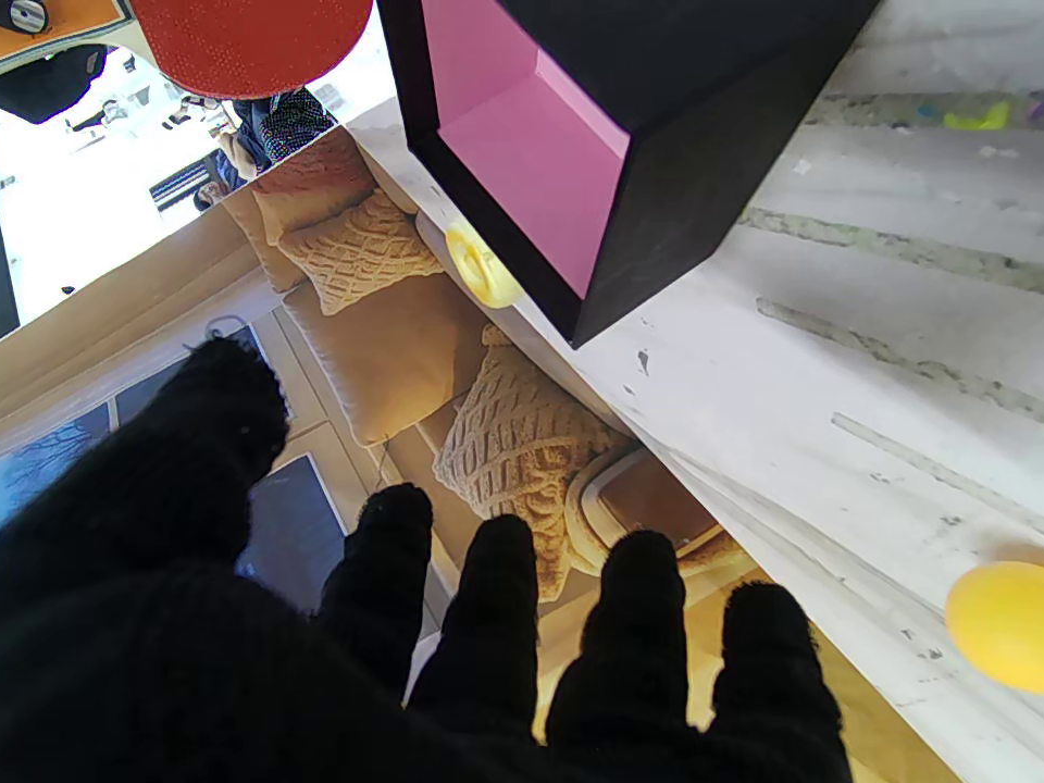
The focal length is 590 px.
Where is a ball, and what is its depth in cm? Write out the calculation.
Pixel: (1026, 628)
Edge pixels: (1013, 688), (1043, 565)
Size in pixels = sqrt((1043 - 1013)^2 + (688 - 565)^2) = 127 px
Physical size: about 4.1 cm
Depth = focal length * physical size / size in pixels = 590 * 4.1 / 127 = 19.0 cm
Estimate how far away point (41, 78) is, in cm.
35.1
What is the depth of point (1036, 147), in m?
0.128
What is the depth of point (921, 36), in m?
0.135
